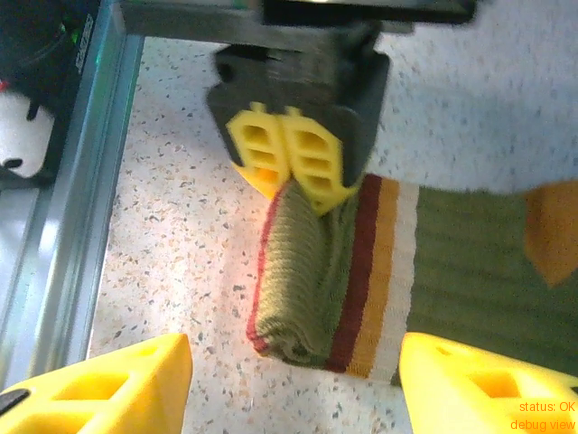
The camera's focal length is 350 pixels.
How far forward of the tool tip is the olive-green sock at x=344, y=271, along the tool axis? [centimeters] 6.3 centimetres
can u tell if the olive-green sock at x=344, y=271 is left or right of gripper right
